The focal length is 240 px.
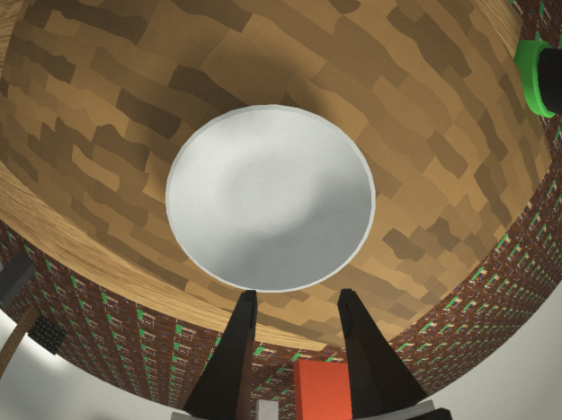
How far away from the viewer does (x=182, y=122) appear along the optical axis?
0.519 feet

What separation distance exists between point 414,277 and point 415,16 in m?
0.268

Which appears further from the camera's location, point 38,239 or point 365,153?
point 38,239

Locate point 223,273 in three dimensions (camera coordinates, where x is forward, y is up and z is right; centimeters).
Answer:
(18.9, -5.3, -4.8)

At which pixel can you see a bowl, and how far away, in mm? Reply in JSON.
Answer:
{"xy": [270, 198], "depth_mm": 185}

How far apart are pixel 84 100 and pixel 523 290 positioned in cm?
310.1

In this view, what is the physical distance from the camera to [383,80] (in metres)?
0.144

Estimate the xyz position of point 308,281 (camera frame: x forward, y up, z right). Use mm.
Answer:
(191, -60, 23)

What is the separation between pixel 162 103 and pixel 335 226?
0.168m

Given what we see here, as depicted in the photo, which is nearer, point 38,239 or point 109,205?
point 109,205

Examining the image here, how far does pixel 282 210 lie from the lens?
19.1cm

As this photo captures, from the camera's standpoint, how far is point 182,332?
52.33 inches

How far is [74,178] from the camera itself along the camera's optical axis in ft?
0.571

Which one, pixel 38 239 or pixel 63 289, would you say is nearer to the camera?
pixel 38 239

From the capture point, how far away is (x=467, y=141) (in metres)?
0.164

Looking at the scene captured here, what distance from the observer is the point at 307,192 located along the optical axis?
18.3 cm

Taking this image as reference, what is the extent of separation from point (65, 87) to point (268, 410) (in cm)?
296.9

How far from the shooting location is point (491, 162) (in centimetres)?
17.2
